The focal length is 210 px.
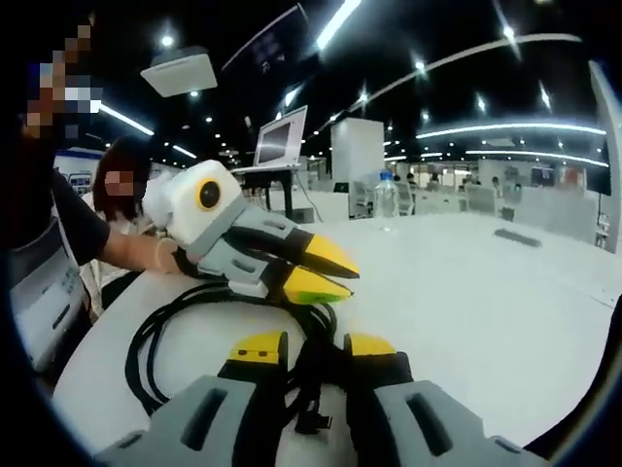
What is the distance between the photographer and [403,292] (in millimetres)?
204

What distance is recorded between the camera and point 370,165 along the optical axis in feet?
15.292

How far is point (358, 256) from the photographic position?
320mm

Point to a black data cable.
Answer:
[146, 341]

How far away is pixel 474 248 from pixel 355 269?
0.317 m

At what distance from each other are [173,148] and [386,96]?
5.980 meters

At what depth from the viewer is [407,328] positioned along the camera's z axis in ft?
0.480

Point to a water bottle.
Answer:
[386,195]

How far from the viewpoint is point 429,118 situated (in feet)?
13.002

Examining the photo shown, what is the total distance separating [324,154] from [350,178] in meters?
1.198

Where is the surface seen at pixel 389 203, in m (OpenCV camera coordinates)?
(0.161, -0.073, 0.477)

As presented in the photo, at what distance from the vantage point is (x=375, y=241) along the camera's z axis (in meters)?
0.397

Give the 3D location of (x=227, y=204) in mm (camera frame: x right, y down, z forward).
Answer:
(-88, -27, 175)

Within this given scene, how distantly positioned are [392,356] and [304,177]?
17.865 feet

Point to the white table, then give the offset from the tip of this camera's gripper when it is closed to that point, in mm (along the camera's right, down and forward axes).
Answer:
(466, 292), offset (151, 10, 56)

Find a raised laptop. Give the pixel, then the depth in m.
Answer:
(283, 141), 0.763 m

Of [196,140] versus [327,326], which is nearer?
[327,326]

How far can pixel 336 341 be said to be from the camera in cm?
13.9

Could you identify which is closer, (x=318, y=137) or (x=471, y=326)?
(x=471, y=326)

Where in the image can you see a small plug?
(317, 423)

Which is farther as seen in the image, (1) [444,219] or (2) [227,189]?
(1) [444,219]

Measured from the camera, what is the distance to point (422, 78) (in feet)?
8.332
